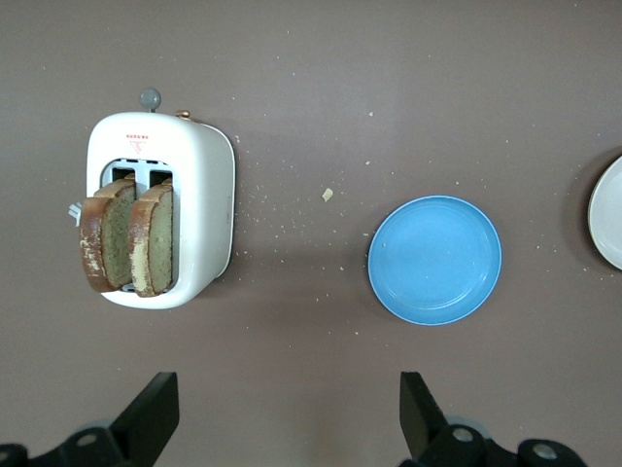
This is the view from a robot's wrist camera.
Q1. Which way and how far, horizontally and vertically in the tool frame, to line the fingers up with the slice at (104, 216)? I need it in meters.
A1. You'd move 0.187 meters left and 0.065 meters up.

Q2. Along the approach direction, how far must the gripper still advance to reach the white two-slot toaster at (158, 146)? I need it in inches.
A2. Looks like 9.8 inches.

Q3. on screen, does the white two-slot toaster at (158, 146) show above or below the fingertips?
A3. In the photo, the white two-slot toaster at (158, 146) is above the fingertips.

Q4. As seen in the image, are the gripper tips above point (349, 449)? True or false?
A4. True.

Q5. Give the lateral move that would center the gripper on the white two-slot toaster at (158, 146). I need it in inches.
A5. Estimate: 6.1 inches left.

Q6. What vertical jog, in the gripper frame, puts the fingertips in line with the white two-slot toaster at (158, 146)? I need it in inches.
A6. Shift 5.4 inches up.

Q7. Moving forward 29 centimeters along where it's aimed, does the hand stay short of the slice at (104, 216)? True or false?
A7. False

